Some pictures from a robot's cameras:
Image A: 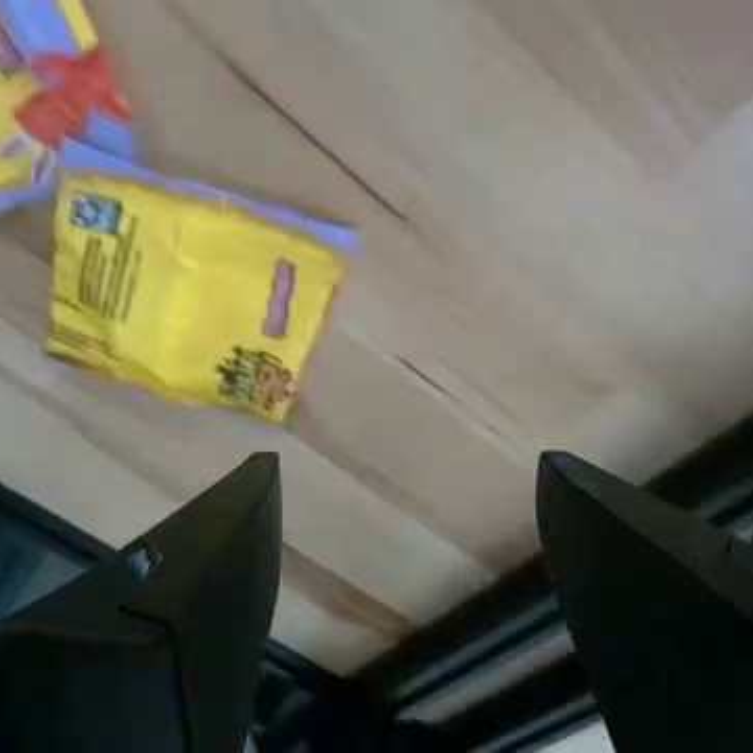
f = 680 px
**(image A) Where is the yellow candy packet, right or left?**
left

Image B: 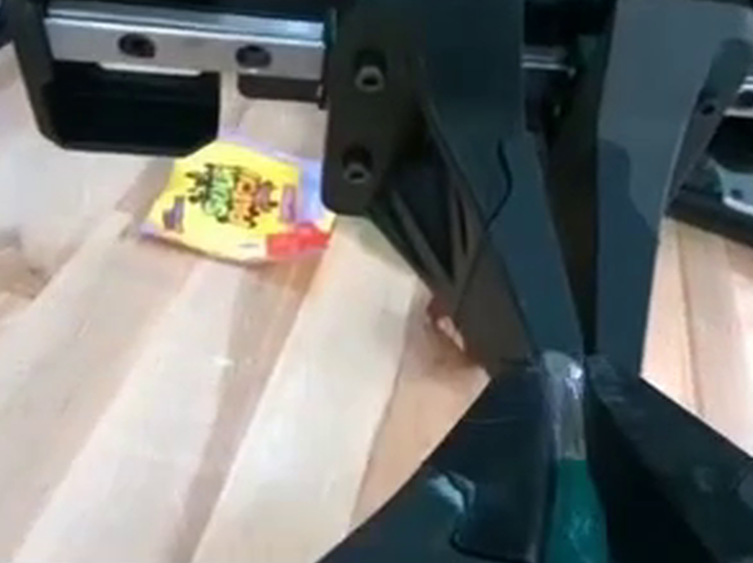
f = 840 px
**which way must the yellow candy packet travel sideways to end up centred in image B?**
right

